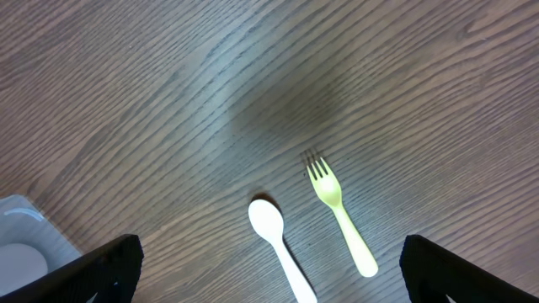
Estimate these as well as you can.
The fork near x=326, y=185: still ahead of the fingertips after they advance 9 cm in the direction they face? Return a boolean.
True
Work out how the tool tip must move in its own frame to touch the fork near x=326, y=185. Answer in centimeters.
The fingertips will meet the fork near x=326, y=185 after a gripper-frame move of 6.0 cm right, 7.8 cm down and 16.9 cm forward.
